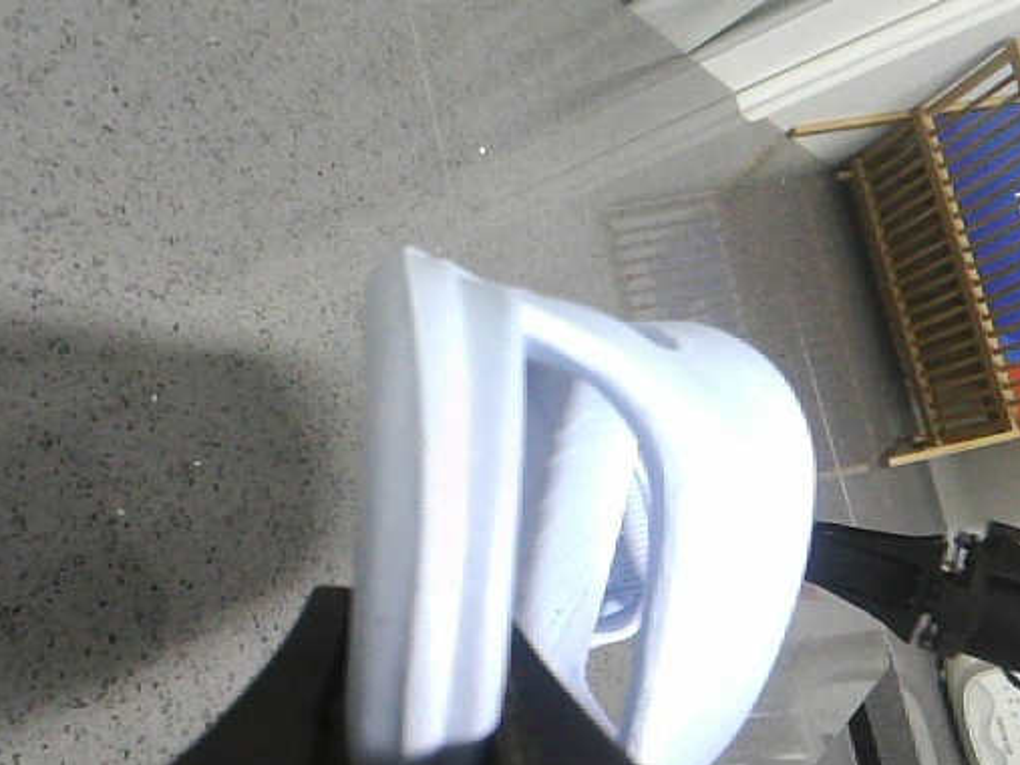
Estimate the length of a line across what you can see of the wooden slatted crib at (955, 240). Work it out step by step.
Physical span ≈ 45.6 cm
Endpoints: (919, 107), (1010, 437)
Apparent span = √((1010 - 919)² + (437 - 107)²) = 342 px
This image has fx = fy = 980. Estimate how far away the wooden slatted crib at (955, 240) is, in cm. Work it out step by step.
Distance from the camera = focal length × physical span / apparent span = 980 × 45.6 / 342 = 130.7 cm
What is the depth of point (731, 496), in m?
0.14
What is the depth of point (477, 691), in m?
0.09
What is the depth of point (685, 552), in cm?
14.0
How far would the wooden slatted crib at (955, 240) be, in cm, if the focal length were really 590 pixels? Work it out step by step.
Distance from the camera = focal length × physical span / apparent span = 590 × 45.6 / 342 = 78.7 cm
